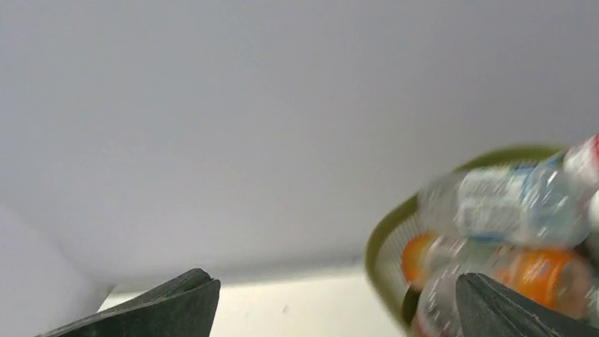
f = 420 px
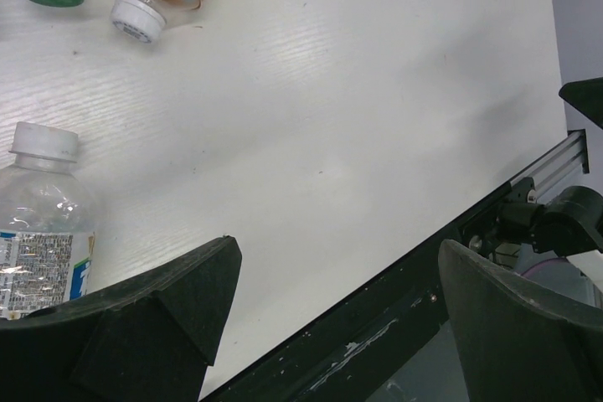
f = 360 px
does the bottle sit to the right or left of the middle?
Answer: left
